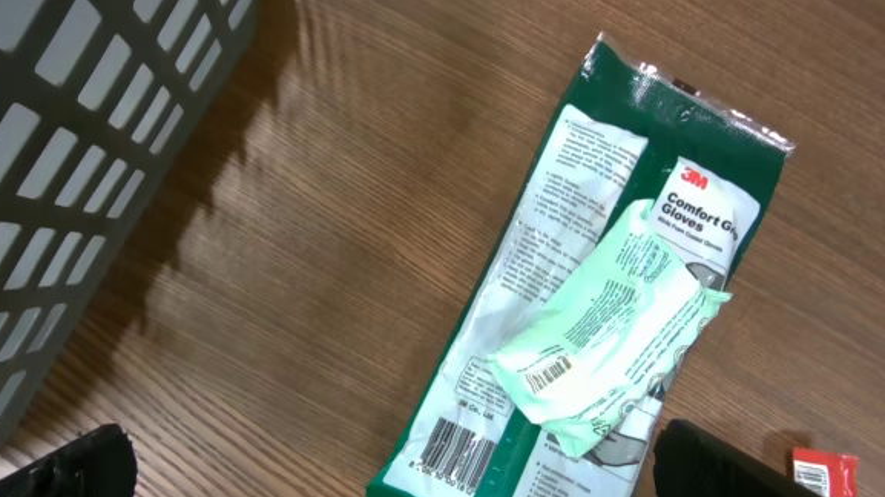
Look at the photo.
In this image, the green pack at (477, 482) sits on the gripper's right.
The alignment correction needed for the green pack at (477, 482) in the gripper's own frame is 45 mm to the right and 147 mm down.
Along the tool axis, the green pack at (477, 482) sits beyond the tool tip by 122 mm.
